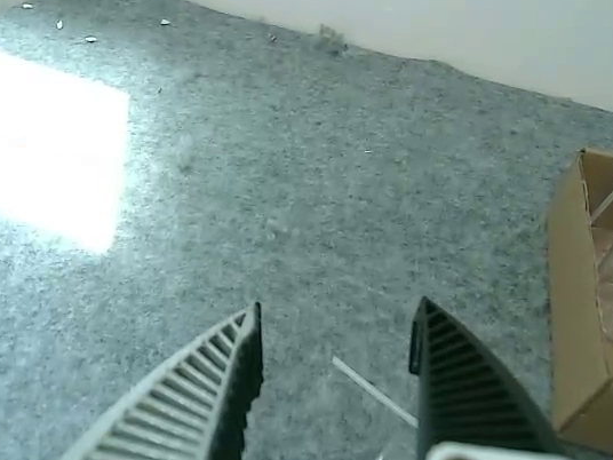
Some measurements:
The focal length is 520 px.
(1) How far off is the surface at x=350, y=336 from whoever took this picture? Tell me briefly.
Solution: It's about 223 millimeters away.
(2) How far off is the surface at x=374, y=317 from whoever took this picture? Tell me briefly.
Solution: It's about 230 millimeters away.
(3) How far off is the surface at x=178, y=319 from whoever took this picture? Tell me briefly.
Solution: It's about 227 millimeters away.
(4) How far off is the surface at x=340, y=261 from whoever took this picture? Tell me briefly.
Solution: It's about 251 millimeters away.
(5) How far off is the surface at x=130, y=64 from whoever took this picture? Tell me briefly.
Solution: It's about 358 millimeters away.
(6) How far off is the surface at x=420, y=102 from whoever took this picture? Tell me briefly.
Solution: It's about 338 millimeters away.
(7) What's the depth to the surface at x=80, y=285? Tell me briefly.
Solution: Somewhere near 238 millimeters.
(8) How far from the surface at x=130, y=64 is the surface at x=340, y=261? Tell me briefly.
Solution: ~216 millimeters
